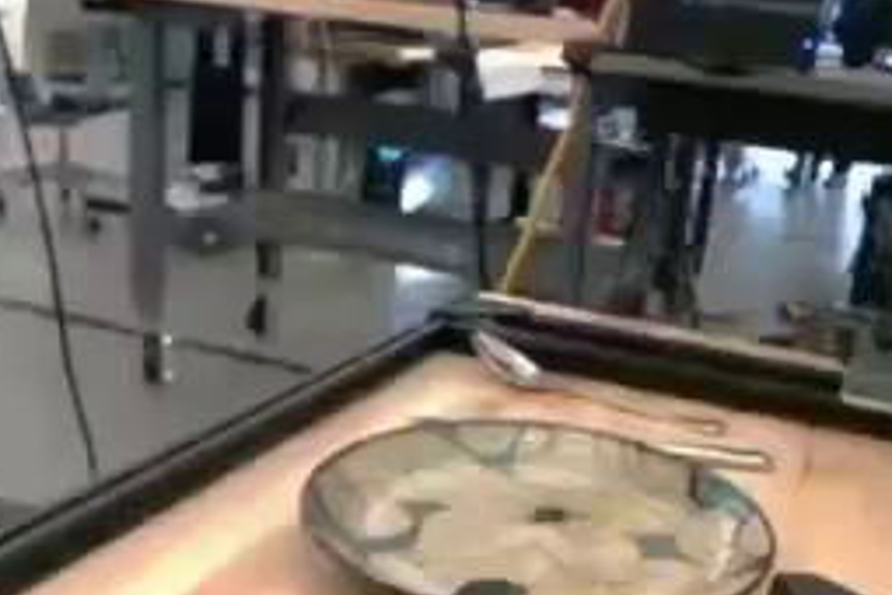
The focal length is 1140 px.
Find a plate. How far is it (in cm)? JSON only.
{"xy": [554, 509], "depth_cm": 57.9}
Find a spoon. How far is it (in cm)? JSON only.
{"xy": [515, 369], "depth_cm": 76.1}
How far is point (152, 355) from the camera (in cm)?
309.2
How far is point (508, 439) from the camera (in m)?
0.62
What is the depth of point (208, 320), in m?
3.49
